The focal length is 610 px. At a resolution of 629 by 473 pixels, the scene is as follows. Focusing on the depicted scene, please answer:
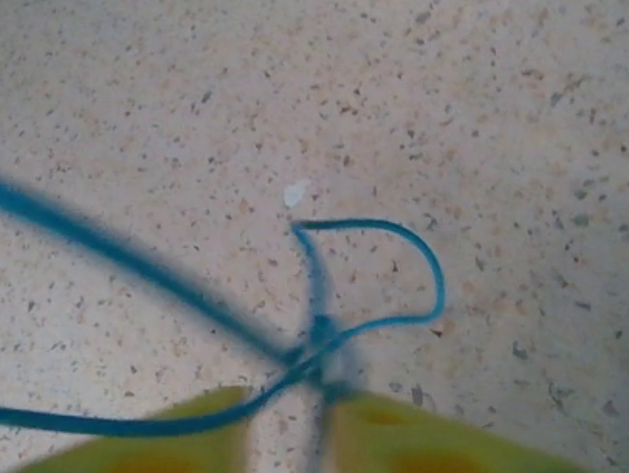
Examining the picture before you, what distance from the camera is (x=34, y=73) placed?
11.57 inches

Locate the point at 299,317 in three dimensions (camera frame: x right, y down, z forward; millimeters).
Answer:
(-4, 23, 175)

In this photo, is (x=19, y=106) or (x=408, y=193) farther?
(x=19, y=106)

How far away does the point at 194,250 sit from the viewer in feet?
0.664

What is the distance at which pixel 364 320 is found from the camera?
0.544 ft

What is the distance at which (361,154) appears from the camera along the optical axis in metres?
0.186

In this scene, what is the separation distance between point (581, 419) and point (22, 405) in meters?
0.179

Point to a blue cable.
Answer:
(439,278)

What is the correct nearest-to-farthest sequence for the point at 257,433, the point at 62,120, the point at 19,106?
the point at 257,433 < the point at 62,120 < the point at 19,106

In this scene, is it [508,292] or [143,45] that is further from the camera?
[143,45]

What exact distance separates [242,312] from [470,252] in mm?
69

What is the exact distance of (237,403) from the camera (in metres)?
0.086

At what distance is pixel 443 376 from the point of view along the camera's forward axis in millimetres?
152

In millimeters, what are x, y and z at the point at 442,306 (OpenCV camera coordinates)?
(32, 17, 158)

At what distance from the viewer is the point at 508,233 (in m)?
0.157

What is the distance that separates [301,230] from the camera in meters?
0.186

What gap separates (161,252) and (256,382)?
0.061 metres

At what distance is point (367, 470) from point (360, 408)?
0.051 feet
